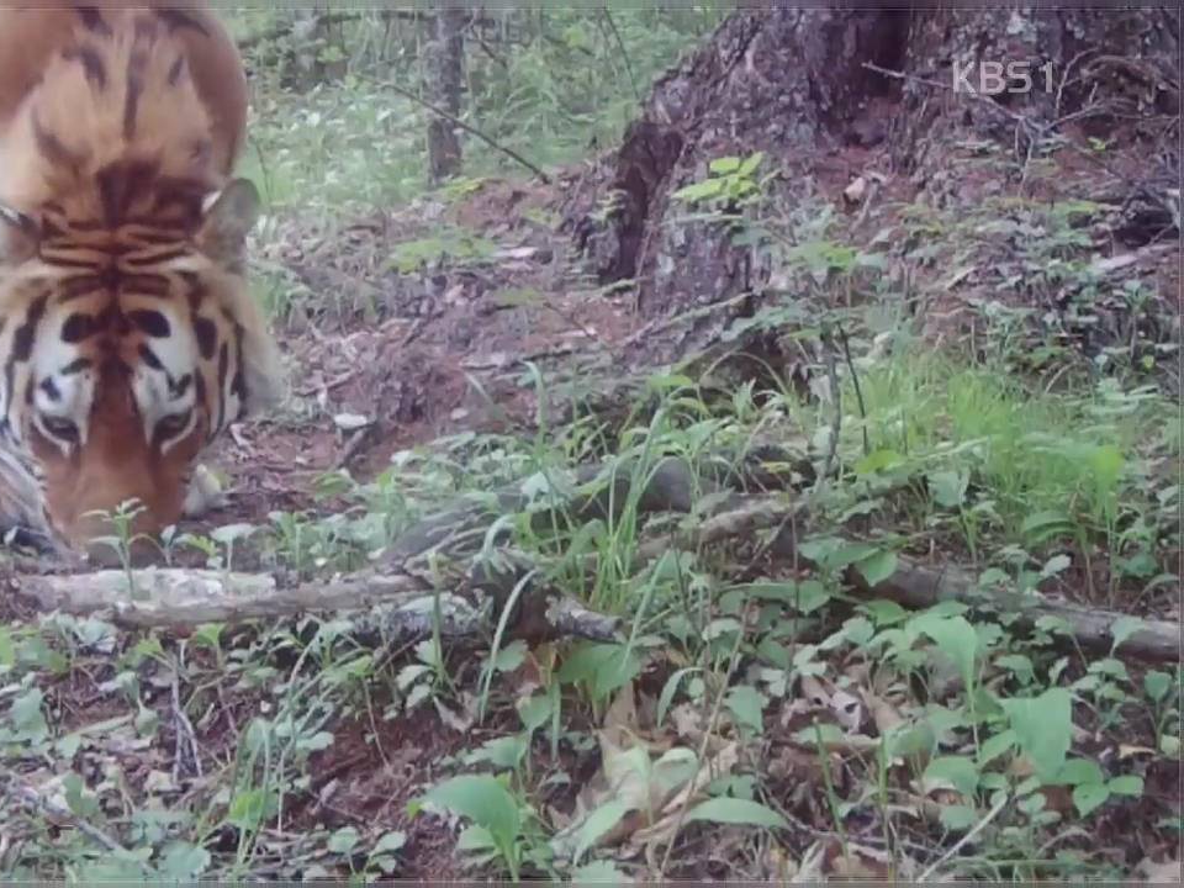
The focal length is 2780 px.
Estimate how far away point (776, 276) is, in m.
2.985
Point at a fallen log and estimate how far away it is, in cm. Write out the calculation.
Location: (281, 601)
Opposite edges: (11, 586), (618, 624)
Size in the image = √((618 - 11)² + (624 - 586)²) = 608 px
Actual size ≈ 61.3 cm
Distance from the camera = focal length × actual size / size in the image = 2780 × 61.3 / 608 = 280.3 cm
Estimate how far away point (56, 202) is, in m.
3.012
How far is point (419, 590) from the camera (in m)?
2.785
